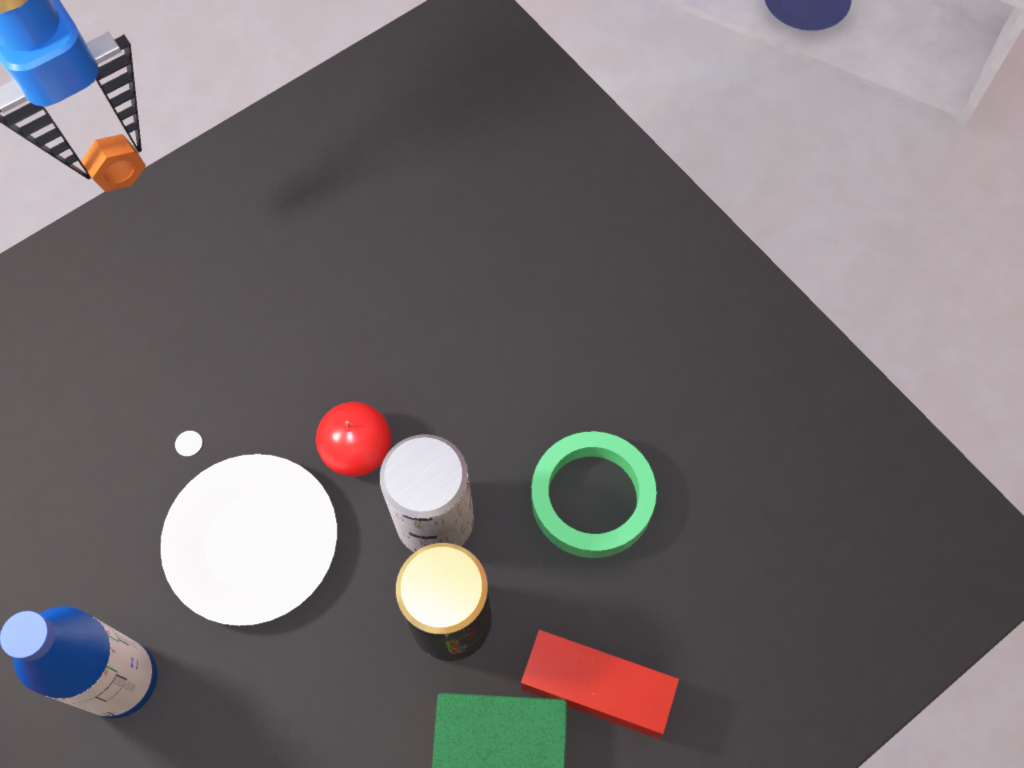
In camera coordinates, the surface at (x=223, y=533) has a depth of 94.1 cm.
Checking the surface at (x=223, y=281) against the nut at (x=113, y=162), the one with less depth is the nut at (x=113, y=162).
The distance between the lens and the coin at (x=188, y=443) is 97.6 cm.
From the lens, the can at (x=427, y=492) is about 83.0 cm away.
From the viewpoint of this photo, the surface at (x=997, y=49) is 197.1 cm away.
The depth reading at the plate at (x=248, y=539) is 93.9 cm.
